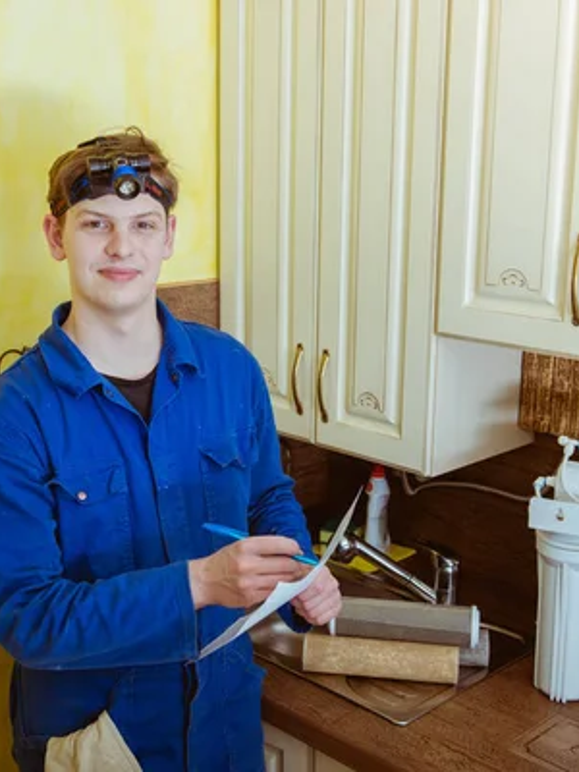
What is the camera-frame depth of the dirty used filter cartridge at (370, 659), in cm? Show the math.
Edges: (301, 652), (460, 666)
Physical size parallel to the image plane ≈ 28.3 cm
Size in pixels = √((460 − 301)² + (666 − 652)²) = 160 px
Focal length ≈ 1050 px
Depth = focal length × physical size / size in pixels = 1050 × 28.3 / 160 = 185.7 cm
